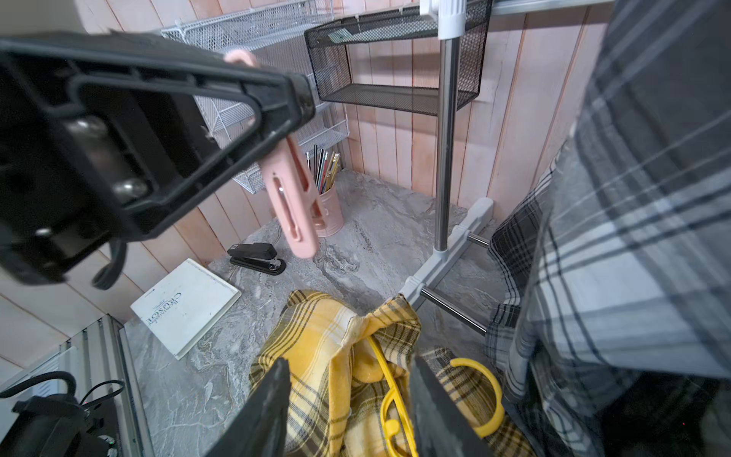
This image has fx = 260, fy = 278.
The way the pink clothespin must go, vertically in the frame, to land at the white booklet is down.
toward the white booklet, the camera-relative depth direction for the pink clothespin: farther
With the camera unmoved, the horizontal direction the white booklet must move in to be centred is right.
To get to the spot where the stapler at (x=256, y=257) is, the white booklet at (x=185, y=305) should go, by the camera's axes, 13.8cm to the right, 9.2cm up and 4.1cm forward.
